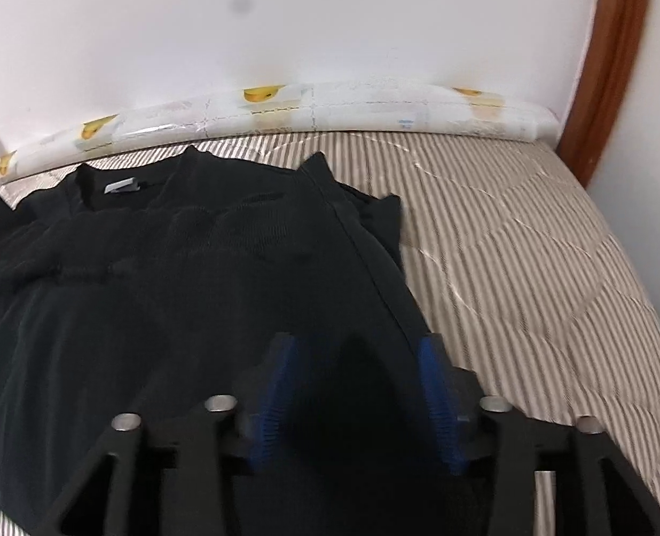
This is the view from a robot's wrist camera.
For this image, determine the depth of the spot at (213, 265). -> ~20.3 cm
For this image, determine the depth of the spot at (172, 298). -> ~19.1 cm
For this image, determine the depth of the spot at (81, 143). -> ~33.7 cm
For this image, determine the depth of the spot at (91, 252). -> ~22.0 cm
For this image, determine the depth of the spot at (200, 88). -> ~35.0 cm
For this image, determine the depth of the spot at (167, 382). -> ~15.8 cm
